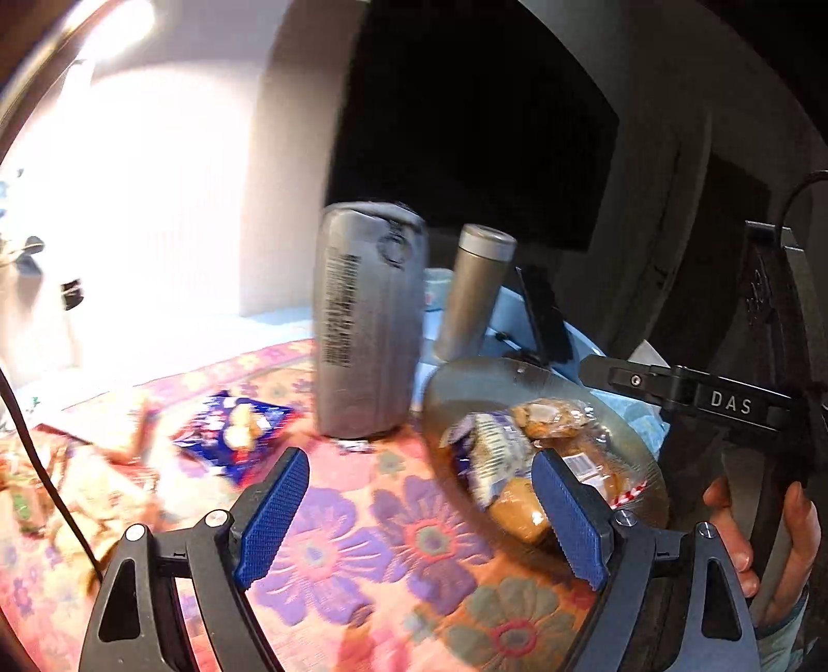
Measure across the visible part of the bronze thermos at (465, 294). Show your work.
Actual size ~ 6.3 cm
Edges: (449, 291), (495, 302)
Size in pixels = sqrt((495 - 449)**2 + (302 - 291)**2) = 47 px
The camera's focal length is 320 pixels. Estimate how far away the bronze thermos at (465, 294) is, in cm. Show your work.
Depth = focal length * actual size / size in pixels = 320 * 6.3 / 47 = 42.9 cm
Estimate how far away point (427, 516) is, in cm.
24.7
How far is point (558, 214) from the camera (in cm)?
70.4
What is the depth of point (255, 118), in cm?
29.5
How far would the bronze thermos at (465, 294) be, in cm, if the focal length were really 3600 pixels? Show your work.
Depth = focal length * actual size / size in pixels = 3600 * 6.3 / 47 = 482.6 cm
